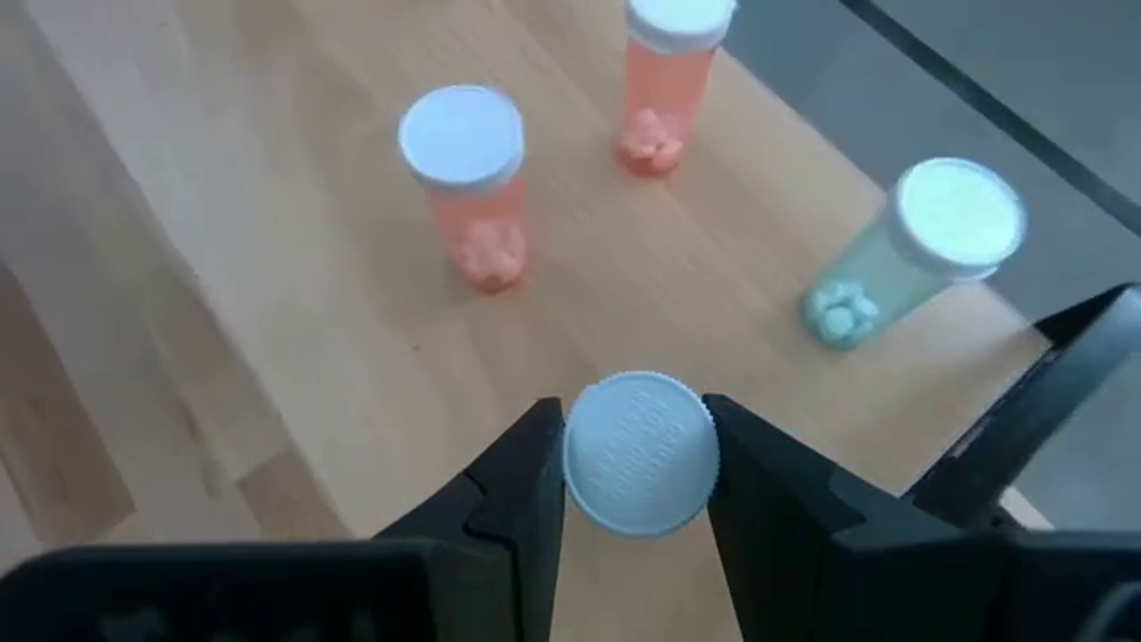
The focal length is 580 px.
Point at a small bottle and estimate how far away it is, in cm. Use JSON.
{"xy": [640, 453], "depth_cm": 9.1}
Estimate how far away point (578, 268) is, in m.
0.182
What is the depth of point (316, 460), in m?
0.159
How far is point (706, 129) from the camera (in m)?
0.201
